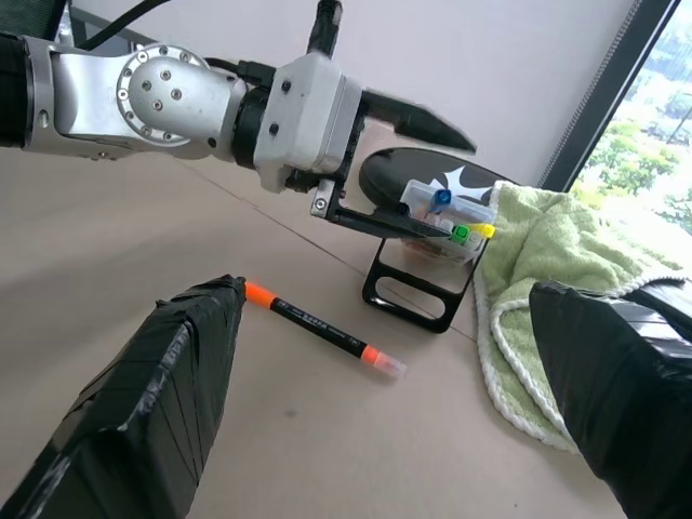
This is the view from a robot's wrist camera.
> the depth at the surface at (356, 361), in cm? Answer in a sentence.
I'd estimate 31.0 centimeters.
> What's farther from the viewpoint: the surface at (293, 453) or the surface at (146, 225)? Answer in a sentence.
The surface at (146, 225) is deeper.
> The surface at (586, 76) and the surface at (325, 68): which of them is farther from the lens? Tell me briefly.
The surface at (586, 76).
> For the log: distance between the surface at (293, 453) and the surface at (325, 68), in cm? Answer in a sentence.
I get 20.5 centimeters.
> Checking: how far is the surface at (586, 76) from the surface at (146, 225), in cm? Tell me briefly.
Roughly 69.1 centimeters.
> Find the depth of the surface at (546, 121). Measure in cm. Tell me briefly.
Roughly 72.0 centimeters from the viewpoint.
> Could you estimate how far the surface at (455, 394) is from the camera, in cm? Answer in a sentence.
The surface at (455, 394) sits about 30.6 centimeters away.
